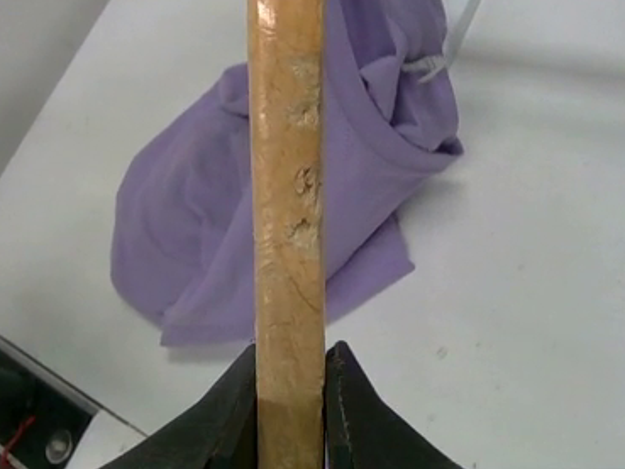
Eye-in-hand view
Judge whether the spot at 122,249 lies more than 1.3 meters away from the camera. no
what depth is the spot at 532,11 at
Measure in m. 0.566
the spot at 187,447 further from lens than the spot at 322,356 no
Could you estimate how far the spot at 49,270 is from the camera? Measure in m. 0.720
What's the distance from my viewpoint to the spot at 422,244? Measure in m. 0.519
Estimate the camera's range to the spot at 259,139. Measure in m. 0.103
